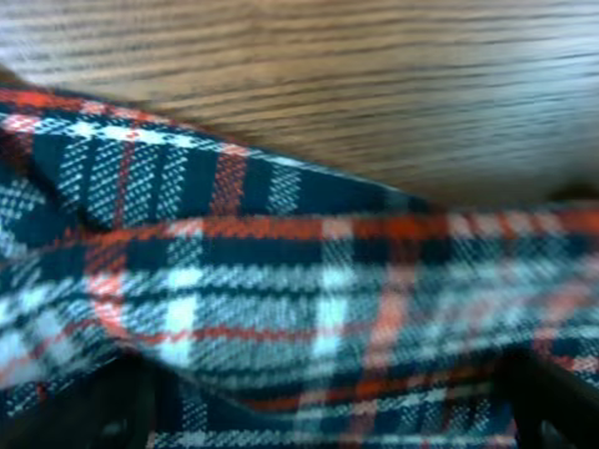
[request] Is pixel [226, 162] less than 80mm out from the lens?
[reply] no
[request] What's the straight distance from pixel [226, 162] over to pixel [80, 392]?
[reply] 56mm
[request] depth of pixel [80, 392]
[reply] 74mm
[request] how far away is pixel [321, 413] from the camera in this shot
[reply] 104mm
